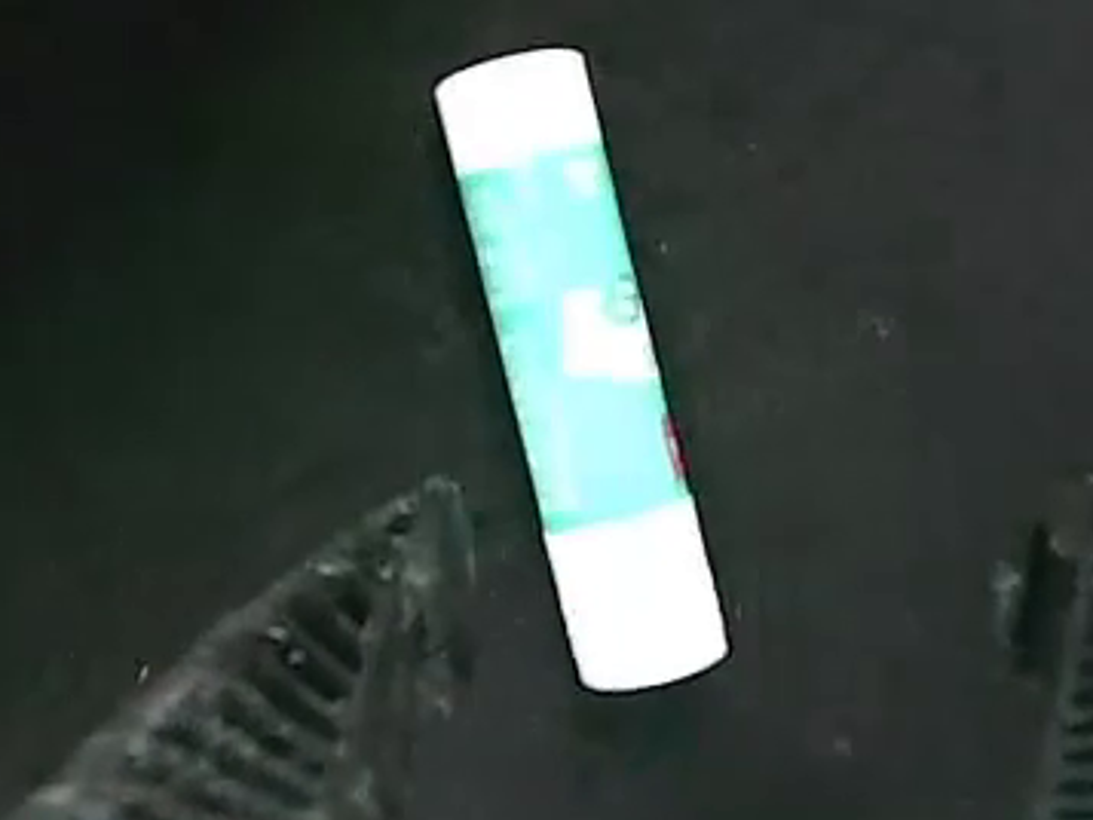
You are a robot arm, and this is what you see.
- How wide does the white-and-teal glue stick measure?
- 2.1 cm.
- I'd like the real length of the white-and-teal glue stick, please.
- 8.7 cm.
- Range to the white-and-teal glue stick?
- 18.5 cm.
